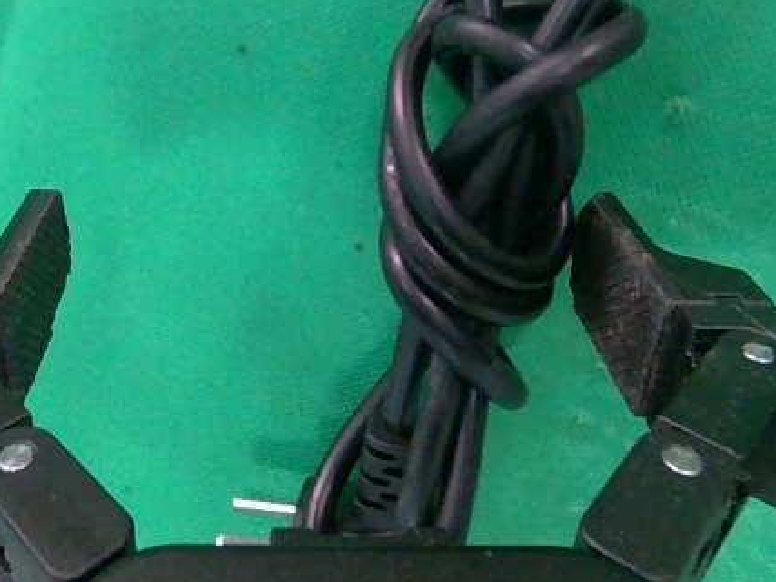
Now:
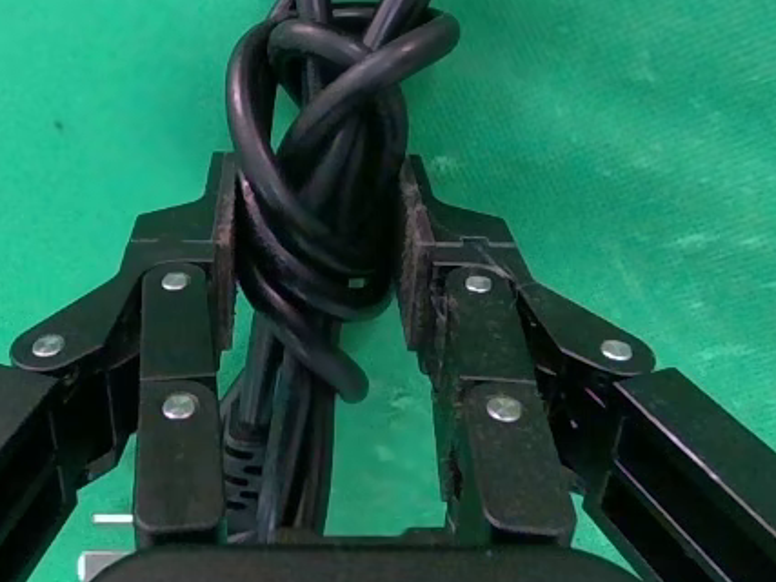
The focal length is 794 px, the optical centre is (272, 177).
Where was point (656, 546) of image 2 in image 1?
on the gripper
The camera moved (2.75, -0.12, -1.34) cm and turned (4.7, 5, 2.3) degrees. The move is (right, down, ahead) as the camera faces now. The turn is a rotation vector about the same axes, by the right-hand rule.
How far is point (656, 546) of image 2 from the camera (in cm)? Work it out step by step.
Match in image 1: it moves with the camera, so can't triangulate
Estimated depth: about 9.9 cm
